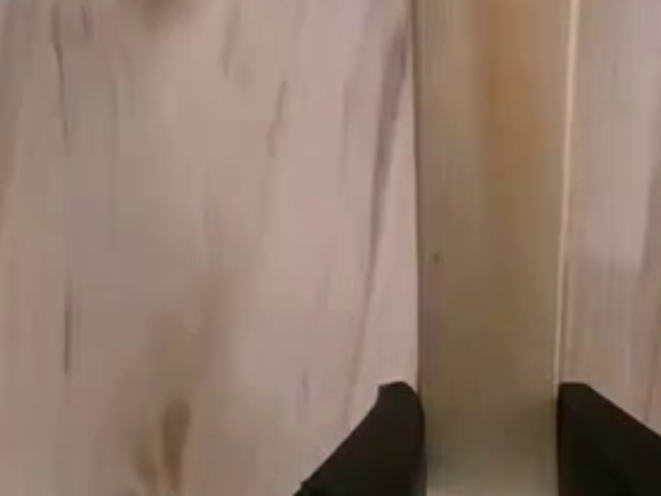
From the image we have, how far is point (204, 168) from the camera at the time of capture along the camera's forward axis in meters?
0.165

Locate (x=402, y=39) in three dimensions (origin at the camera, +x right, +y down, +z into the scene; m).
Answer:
(0.015, -0.043, 0.162)

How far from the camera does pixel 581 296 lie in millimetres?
151

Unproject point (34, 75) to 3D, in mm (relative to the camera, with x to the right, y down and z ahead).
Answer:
(-61, -36, 172)

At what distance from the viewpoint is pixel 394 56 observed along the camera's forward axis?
16.2 centimetres

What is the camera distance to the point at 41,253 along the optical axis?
16.7 cm

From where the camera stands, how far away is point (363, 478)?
2.95 inches

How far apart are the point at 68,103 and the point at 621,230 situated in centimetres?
11.7

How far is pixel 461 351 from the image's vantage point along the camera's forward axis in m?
0.100

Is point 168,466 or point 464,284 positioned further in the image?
point 168,466

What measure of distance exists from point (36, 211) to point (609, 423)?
126 mm

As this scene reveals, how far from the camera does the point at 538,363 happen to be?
10.0cm

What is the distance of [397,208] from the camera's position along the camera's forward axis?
0.158m

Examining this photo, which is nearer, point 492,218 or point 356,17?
point 492,218

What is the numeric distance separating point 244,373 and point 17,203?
0.059 metres

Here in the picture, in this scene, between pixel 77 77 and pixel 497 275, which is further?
pixel 77 77

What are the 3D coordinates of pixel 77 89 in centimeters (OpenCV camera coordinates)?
(-5.2, -3.3, 17.1)

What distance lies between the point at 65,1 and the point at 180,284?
0.217 ft

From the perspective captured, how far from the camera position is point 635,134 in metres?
0.153

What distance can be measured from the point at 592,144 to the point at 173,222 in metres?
0.087

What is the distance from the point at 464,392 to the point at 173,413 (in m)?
0.077
